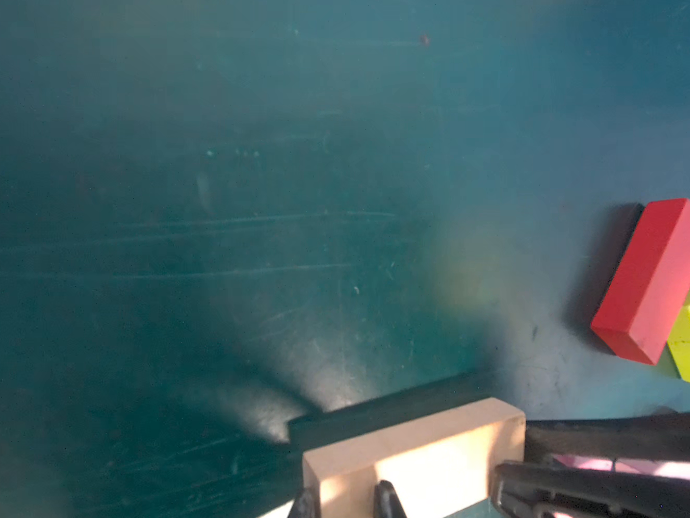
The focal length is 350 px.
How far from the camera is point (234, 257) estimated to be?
0.087 m

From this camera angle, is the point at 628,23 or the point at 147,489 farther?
the point at 628,23

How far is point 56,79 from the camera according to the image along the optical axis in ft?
0.237

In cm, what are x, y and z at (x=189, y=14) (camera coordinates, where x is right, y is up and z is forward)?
(-3.4, 5.0, 8.2)

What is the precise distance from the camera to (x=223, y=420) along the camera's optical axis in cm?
8.7

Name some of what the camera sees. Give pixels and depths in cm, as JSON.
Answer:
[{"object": "red block", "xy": [650, 279], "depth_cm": 14.1}]

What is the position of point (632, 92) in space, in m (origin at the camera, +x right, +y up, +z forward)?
(0.118, 0.063, 0.150)

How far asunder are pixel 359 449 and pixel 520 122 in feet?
0.371

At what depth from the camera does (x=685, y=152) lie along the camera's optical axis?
0.171 m

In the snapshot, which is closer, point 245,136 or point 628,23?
point 245,136

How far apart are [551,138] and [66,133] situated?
5.73 inches

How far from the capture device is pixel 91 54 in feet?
0.245

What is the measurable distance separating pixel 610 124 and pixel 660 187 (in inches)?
1.83

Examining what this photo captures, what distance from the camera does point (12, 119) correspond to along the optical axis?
0.069 metres

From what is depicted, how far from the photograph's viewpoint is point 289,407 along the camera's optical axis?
0.094 metres

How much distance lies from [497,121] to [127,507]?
14.8 centimetres

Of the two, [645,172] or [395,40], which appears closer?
[395,40]

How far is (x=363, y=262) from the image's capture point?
102 millimetres
